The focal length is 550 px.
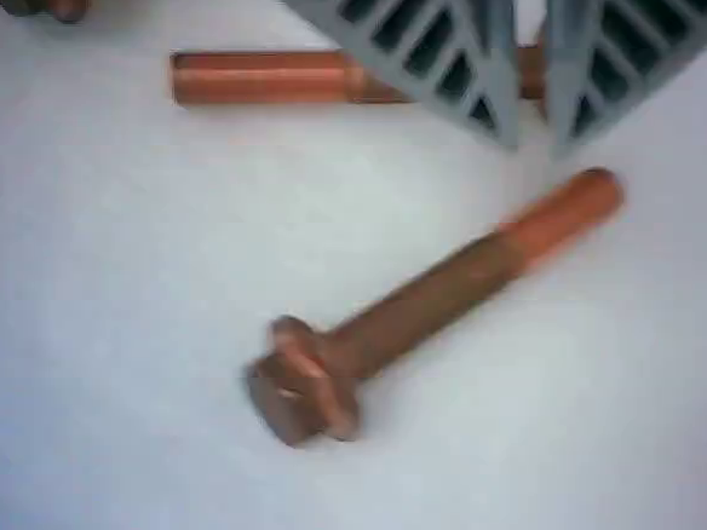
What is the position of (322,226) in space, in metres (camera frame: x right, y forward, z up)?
(-0.011, 0.198, 0.014)

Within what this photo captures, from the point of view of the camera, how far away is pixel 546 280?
182mm

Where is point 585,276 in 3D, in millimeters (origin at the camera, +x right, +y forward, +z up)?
(76, 178, -4)

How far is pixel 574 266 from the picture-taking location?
178 mm

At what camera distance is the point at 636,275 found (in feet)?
0.569

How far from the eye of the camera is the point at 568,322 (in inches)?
7.24

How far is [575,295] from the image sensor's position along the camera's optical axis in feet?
0.593

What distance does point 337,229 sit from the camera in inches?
7.74

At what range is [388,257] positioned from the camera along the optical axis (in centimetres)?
19.3

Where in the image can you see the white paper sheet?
[122, 335]

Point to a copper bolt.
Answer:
[424,304]

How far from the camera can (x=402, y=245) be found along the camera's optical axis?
0.627ft
